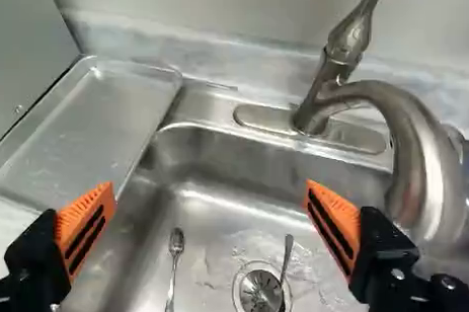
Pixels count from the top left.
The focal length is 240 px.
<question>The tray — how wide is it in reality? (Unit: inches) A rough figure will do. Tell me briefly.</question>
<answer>Somewhere near 13 inches.</answer>
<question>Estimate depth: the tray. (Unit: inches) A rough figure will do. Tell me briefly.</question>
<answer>Estimated at 17 inches.</answer>
